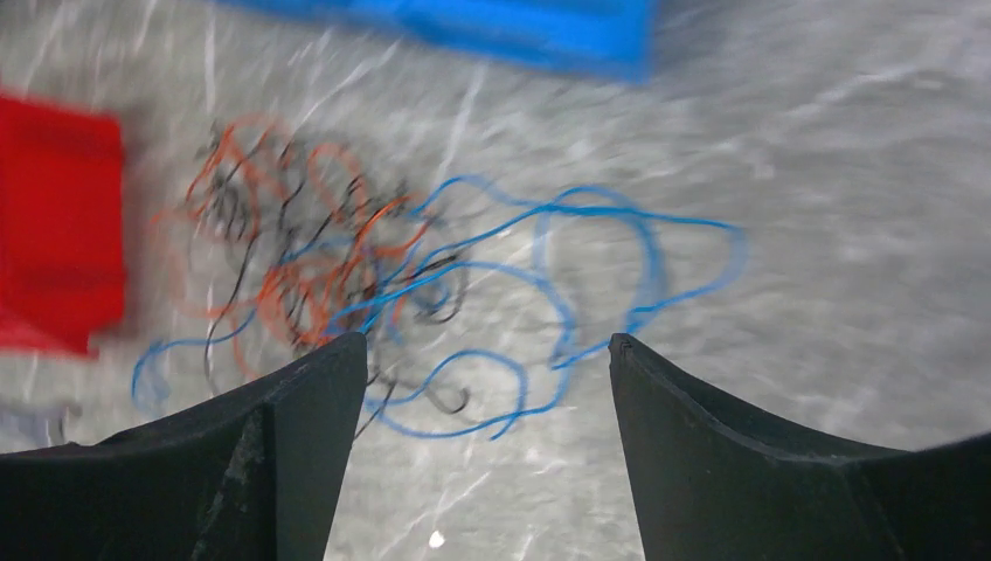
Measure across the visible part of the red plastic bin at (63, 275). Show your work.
Actual span ≈ 16.0 cm
Edge pixels: (63, 109), (63, 353)
Apparent span = 353 - 109 = 244 px
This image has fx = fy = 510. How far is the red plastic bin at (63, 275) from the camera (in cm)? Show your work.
Depth = focal length × actual span / apparent span = 510 × 16.0 / 244 = 33.4 cm
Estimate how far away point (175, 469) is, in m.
0.063
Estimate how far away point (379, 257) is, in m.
0.301
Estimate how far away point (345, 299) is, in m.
0.310
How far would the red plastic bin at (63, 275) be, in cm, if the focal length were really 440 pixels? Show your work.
Depth = focal length × actual span / apparent span = 440 × 16.0 / 244 = 28.9 cm
